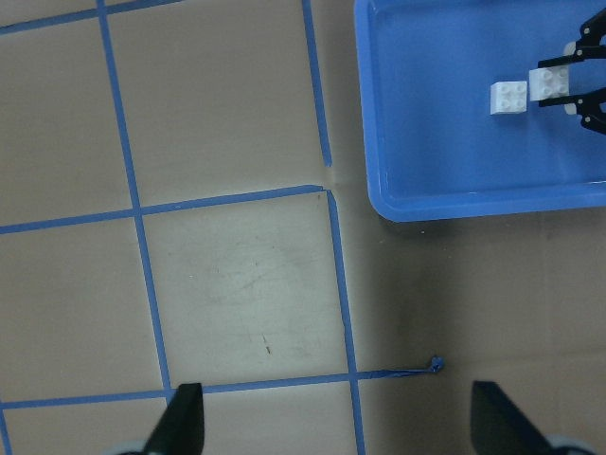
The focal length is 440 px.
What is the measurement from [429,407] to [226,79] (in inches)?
18.54

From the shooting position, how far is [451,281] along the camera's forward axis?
20.76 inches

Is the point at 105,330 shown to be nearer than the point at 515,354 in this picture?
No

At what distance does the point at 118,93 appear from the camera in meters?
0.53

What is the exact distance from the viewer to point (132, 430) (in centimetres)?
58.4

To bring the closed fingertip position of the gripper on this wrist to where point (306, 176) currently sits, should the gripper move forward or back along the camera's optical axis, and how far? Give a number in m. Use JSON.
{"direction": "forward", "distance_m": 0.365}

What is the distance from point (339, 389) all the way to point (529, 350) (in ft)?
0.78

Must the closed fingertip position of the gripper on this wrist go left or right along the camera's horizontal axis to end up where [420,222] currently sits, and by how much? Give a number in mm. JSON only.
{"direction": "right", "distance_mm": 125}

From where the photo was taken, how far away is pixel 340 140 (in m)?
0.52

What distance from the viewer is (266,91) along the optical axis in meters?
0.52

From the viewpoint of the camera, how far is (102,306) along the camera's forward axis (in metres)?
0.57

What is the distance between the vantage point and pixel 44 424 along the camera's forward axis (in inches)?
23.36

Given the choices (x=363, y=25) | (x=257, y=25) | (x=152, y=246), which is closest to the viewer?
(x=363, y=25)

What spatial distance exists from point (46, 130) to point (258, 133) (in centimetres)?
26.5

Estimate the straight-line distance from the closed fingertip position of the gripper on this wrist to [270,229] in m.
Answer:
0.39

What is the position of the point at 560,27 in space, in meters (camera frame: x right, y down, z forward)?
(0.280, -0.222, 0.481)

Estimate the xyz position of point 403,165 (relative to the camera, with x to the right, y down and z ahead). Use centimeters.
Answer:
(11.5, -7.5, 51.3)

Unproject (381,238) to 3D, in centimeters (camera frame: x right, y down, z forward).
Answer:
(9.1, 1.1, 52.8)

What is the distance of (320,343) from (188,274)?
18.6 centimetres

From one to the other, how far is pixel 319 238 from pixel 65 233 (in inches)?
12.69

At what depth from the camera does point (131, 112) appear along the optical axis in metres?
0.53

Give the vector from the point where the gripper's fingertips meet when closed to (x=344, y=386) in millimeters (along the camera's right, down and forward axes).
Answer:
(36, 140, 394)

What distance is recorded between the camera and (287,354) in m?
0.56

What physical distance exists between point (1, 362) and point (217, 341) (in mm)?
299

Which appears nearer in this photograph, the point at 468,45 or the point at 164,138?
the point at 468,45

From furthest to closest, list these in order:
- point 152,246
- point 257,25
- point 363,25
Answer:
point 152,246, point 257,25, point 363,25

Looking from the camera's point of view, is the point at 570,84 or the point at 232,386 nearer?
the point at 570,84
